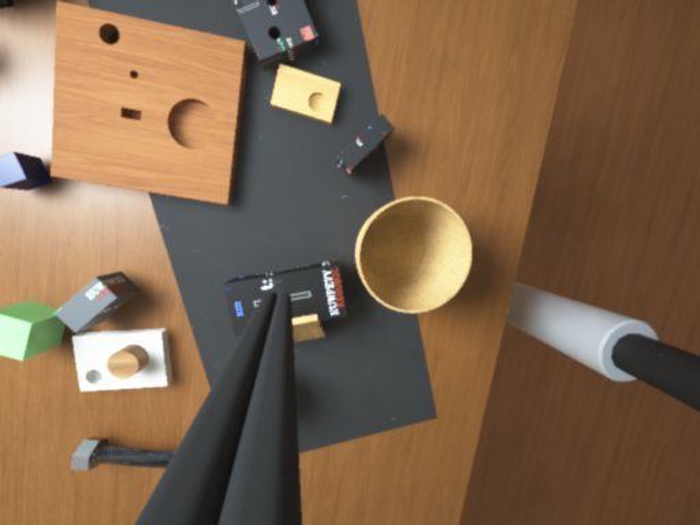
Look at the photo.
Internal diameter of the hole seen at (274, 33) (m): 0.013
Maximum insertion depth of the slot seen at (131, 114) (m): 0.012
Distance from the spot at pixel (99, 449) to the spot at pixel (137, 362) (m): 0.137
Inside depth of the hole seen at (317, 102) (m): 0.006
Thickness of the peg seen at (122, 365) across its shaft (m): 0.035
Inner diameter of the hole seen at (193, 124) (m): 0.055
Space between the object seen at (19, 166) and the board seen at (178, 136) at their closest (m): 0.011
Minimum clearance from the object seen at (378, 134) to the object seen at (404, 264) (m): 0.053
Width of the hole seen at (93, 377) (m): 0.020
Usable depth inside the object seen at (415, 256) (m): 0.091
